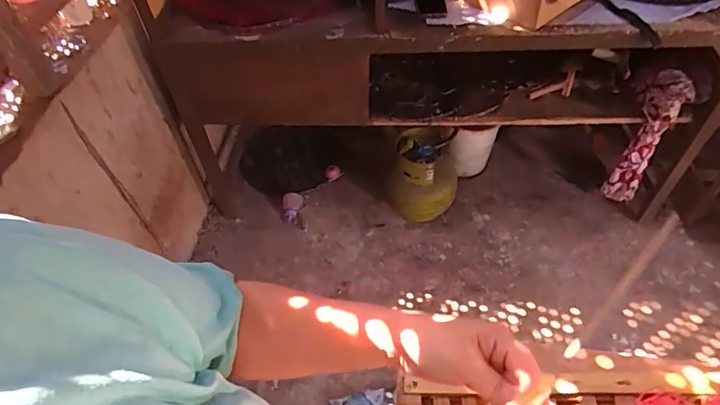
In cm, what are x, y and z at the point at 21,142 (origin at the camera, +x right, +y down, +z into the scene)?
(-65.5, -11.7, 89.6)

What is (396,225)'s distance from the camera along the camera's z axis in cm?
168.1

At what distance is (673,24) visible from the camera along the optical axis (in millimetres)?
1093

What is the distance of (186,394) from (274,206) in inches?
59.61

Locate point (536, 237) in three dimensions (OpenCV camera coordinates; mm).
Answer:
(632, 125, 1654)

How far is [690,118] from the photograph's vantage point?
1.346 metres

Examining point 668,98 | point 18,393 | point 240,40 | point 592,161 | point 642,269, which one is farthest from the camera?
point 592,161

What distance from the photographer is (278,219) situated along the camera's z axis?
175.7 cm

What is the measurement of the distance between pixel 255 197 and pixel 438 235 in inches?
27.47

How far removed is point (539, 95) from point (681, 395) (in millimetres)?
1031

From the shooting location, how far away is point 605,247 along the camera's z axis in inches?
62.43

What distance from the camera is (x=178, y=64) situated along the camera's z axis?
124.3 cm

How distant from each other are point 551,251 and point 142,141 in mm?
1361

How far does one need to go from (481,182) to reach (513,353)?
159.0 cm

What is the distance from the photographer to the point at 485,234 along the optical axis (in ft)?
5.436

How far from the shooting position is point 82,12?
3.821 ft

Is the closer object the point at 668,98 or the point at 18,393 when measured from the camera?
the point at 18,393

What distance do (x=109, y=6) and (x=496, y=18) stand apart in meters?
1.013

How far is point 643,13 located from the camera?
1194mm

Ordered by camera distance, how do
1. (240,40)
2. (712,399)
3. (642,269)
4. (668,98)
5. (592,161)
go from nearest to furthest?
(712,399), (240,40), (668,98), (642,269), (592,161)

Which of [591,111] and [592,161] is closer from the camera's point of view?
[591,111]

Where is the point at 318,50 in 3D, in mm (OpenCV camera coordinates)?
(-104, -381, 1162)

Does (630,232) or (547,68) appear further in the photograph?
(630,232)
